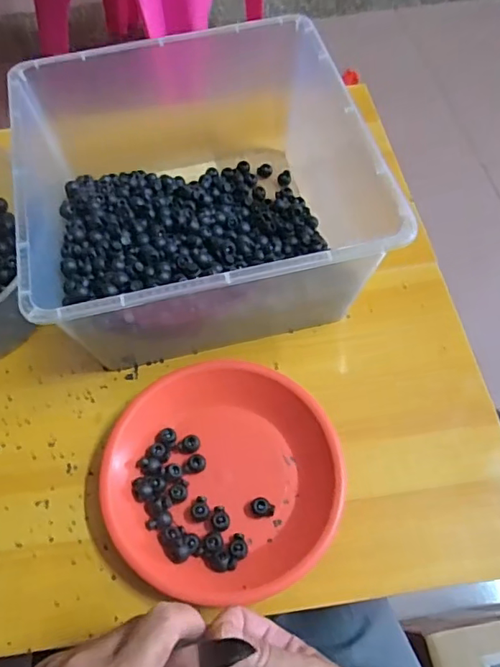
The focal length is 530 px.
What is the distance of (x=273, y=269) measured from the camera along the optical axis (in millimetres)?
387

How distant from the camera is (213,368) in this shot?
1.558 feet

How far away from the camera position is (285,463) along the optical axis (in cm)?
45.7

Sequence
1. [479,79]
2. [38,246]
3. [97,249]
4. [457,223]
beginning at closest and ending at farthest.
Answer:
[38,246], [97,249], [457,223], [479,79]

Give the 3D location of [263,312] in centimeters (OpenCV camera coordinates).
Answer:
(1.2, -1.9, 47.6)

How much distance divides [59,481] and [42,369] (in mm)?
112

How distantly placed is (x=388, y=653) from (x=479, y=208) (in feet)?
2.838

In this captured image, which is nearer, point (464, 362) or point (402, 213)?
point (402, 213)

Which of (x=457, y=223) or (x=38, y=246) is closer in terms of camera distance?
(x=38, y=246)

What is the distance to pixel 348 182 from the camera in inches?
19.45

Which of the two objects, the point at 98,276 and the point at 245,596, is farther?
the point at 98,276

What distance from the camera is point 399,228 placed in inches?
16.20

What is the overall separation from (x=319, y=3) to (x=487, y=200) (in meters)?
0.814

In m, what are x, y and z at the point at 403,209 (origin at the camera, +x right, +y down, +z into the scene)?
(0.116, -0.094, 0.409)

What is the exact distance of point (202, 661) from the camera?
1.060 feet

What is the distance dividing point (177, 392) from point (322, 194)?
0.853ft

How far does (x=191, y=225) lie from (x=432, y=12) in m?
1.370

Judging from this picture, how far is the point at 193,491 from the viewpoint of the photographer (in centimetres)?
43.8

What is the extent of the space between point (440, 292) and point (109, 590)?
15.90 inches

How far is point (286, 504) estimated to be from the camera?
0.442 m

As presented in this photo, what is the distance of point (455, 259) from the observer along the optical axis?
3.541ft

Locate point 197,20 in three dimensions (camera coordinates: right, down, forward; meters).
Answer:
(-0.100, -0.595, 1.015)

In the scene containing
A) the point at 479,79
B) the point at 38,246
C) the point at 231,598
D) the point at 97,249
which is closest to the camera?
the point at 231,598
